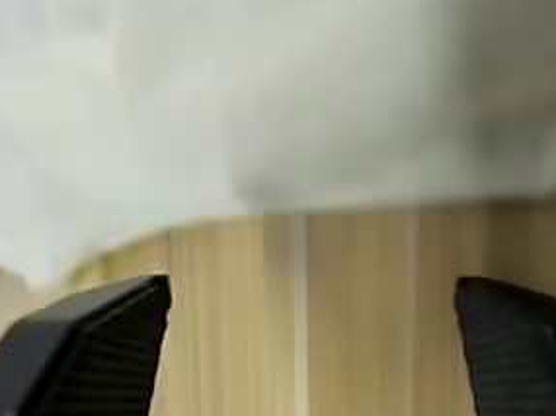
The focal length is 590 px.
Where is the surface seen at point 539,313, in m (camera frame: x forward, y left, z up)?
(0.072, -0.033, -0.013)

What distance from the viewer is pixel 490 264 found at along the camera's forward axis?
105 mm

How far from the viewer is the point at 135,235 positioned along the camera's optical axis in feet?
0.550

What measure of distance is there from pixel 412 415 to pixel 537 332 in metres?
0.060

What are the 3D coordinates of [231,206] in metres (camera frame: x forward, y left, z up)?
(0.143, 0.011, 0.000)

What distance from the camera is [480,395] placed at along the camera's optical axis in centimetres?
8.1

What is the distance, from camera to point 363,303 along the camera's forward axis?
126 mm

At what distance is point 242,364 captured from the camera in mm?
147

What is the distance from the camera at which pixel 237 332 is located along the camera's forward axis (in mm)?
147

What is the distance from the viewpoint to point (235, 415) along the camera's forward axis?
151 mm

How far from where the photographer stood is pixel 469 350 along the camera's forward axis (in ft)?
0.261

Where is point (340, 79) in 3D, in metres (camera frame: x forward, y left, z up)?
(0.116, -0.012, 0.025)

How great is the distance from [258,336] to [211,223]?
30mm

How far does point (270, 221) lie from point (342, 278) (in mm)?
22

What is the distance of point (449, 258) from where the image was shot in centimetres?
11.1

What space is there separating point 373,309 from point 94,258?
0.318ft
